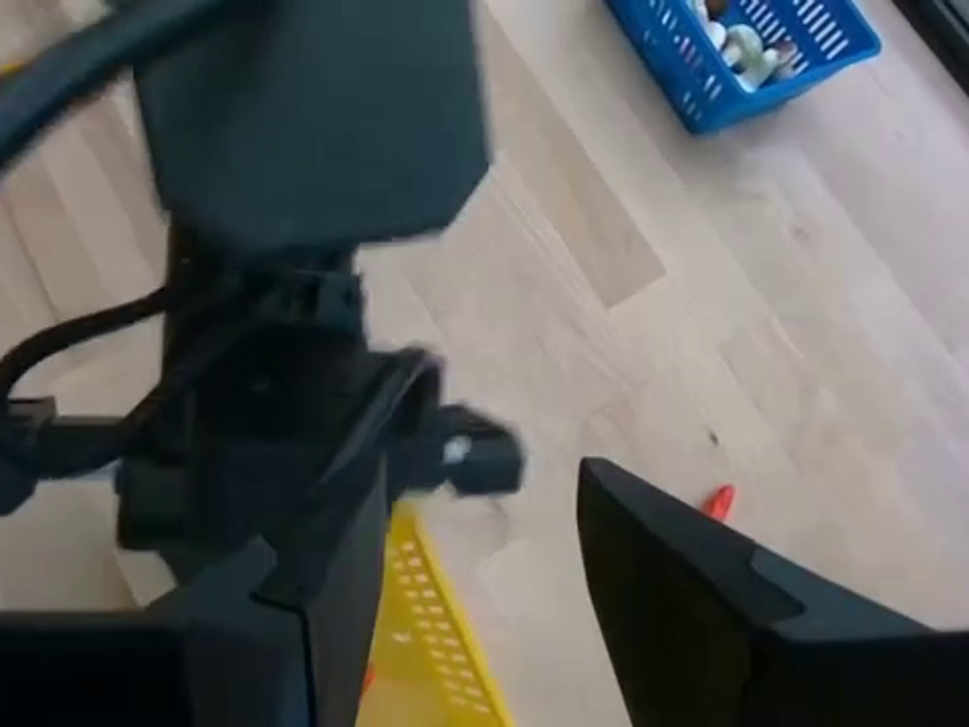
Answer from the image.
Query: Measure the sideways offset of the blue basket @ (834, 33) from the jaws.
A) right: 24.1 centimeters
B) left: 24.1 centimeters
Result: A
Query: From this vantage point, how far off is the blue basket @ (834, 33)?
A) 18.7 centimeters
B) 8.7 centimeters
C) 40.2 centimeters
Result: C
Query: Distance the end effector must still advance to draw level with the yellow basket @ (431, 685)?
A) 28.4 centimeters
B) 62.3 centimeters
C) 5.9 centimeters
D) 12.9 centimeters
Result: D
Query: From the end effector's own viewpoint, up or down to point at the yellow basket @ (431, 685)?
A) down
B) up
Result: A
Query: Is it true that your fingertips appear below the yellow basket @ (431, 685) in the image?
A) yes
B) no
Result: B
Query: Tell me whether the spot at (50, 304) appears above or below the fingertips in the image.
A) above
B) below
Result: A
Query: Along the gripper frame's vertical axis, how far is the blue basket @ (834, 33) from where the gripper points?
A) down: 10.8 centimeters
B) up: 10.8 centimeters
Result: B
